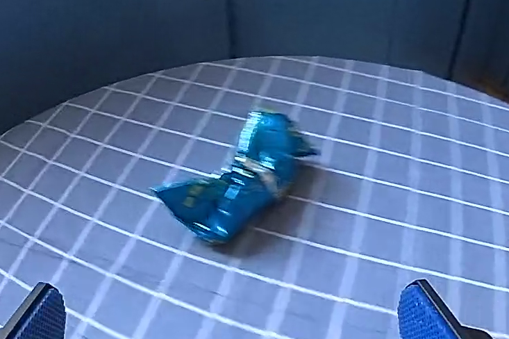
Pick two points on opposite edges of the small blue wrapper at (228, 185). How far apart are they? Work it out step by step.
True size: about 7.6 cm
Opposite edges: (182, 222), (298, 130)
Apparent size = sqrt((298 - 182)^2 + (222 - 130)^2) = 148 px
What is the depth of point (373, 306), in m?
0.180
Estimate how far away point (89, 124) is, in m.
0.276
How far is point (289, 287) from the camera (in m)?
0.190
